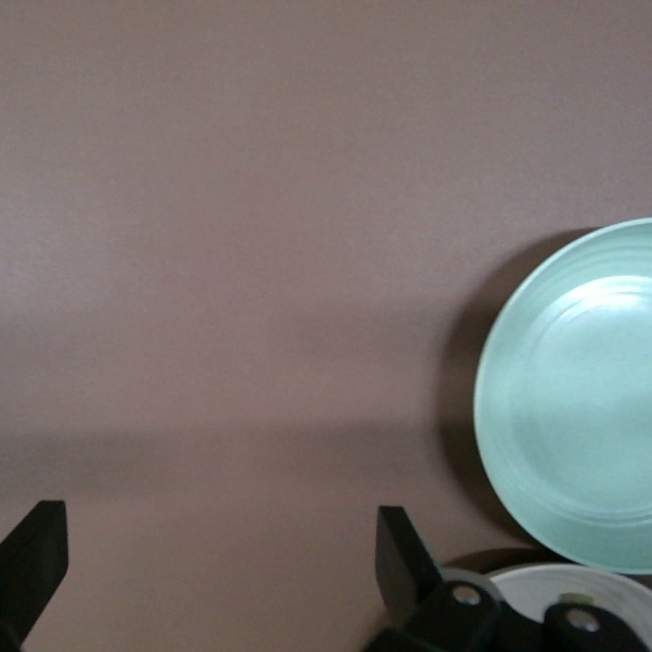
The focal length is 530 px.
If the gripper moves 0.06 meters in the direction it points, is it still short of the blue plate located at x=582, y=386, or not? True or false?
True.
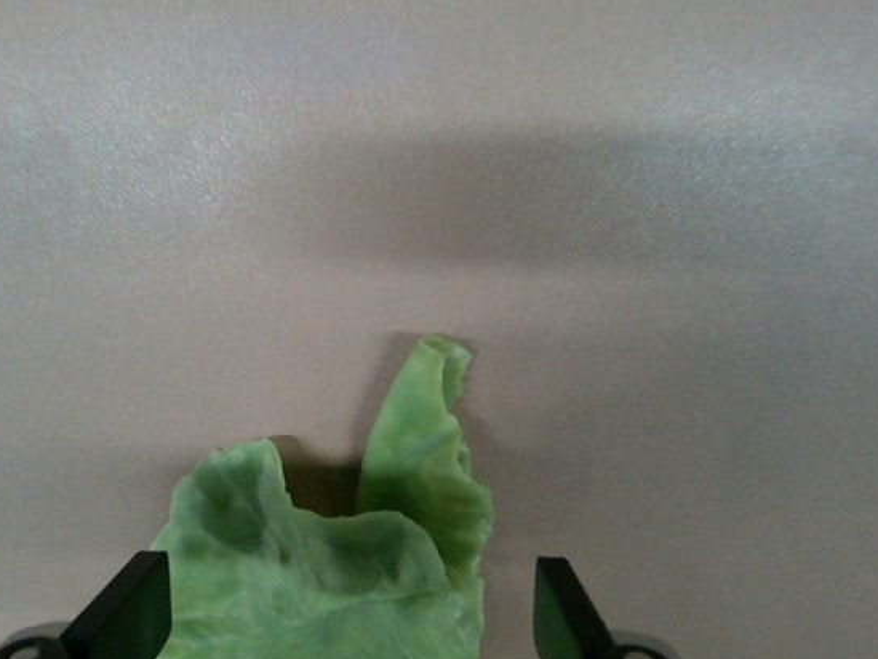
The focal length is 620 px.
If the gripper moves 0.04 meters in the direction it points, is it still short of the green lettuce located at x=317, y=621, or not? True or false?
False.
